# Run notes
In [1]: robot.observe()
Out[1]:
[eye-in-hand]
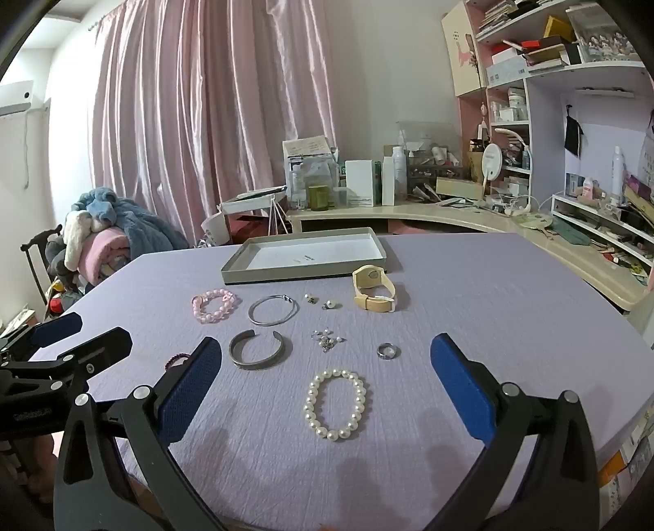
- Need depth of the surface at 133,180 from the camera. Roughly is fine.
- 116 cm
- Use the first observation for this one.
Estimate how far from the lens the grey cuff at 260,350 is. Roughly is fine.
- 28 cm
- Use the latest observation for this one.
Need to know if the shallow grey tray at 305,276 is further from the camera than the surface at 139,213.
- no
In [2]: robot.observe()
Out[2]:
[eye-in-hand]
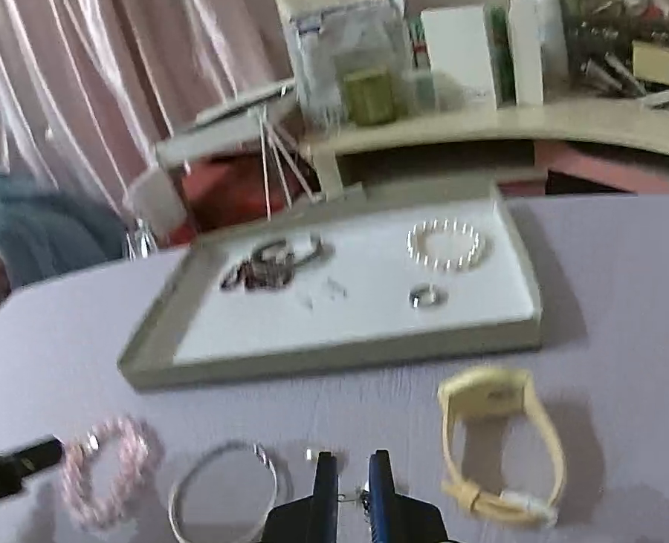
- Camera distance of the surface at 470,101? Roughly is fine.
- 74 cm
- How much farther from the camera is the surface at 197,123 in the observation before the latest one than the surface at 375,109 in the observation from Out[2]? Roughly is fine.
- 26 cm
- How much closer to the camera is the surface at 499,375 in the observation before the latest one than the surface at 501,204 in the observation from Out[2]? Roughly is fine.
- 17 cm
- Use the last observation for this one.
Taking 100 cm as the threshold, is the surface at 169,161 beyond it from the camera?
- no
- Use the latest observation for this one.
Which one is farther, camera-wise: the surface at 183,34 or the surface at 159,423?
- the surface at 183,34
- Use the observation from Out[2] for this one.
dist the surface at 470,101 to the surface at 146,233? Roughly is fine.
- 70 cm
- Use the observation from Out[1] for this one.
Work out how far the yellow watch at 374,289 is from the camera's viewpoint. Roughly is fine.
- 38 cm
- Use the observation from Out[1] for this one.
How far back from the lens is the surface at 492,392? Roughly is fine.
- 6 cm
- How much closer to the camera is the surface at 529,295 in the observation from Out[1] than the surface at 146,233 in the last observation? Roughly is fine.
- 64 cm
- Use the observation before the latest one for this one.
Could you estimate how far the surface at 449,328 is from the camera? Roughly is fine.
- 28 cm
